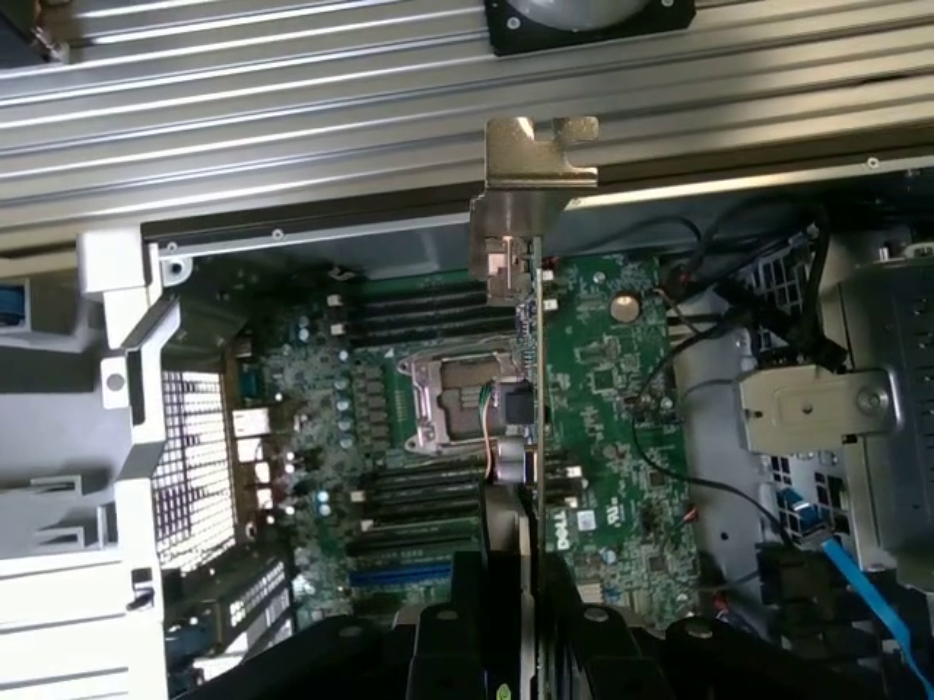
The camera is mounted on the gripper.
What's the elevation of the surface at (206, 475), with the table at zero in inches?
approximately 3.1 in
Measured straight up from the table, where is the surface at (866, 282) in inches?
approximately 4.1 in
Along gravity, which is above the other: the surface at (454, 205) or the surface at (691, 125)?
the surface at (454, 205)
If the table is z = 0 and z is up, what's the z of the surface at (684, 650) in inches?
approximately 13.0 in
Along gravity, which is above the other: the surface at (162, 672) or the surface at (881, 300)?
the surface at (162, 672)
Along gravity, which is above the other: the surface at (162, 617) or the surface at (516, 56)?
the surface at (162, 617)
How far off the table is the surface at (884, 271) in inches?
approximately 4.2 in
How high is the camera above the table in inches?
approximately 16.7 in
